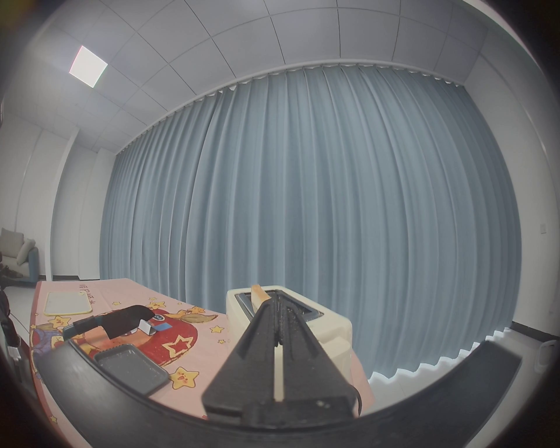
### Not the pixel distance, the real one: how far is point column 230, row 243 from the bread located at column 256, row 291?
87.8 cm

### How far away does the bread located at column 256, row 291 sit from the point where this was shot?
21.3 cm

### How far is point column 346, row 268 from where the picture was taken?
84.7 cm

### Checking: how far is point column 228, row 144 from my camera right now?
121.1 cm

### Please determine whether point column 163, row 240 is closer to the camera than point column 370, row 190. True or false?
false

